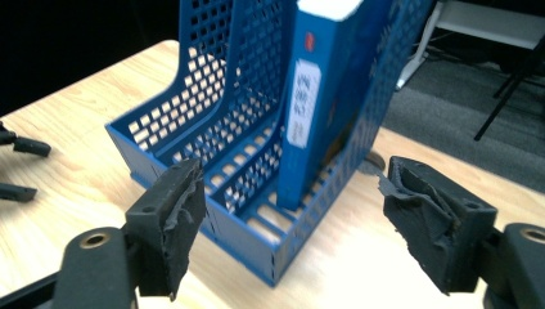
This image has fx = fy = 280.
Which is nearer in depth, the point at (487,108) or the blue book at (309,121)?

That's the blue book at (309,121).

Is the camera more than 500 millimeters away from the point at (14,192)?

No.

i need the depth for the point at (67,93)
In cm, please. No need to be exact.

Somewhere near 52 centimeters.

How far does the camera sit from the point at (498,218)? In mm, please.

That's 352 millimeters.

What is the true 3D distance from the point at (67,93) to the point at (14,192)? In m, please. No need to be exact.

I'd say 0.25 meters.

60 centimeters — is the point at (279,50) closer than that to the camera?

Yes.

